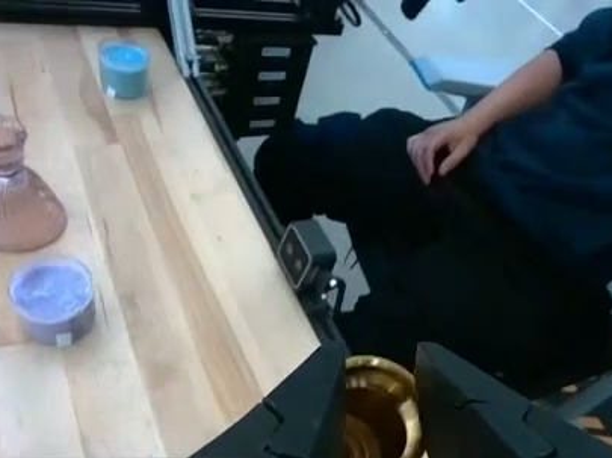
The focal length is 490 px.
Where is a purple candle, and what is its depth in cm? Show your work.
Location: (50, 287)
Endpoints: (52, 259), (52, 345)
Size in the image = 345 - 259 = 86 px
Actual size ≈ 6.0 cm
Distance from the camera = focal length * actual size / size in the image = 490 * 6.0 / 86 = 34.2 cm
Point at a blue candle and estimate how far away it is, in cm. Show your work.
Location: (124, 58)
Endpoints: (124, 43), (124, 99)
Size in the image = 99 - 43 = 56 px
Actual size ≈ 5.9 cm
Distance from the camera = focal length * actual size / size in the image = 490 * 5.9 / 56 = 51.6 cm
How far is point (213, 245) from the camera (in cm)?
43.2
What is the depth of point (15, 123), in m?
0.343
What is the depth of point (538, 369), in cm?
77.2
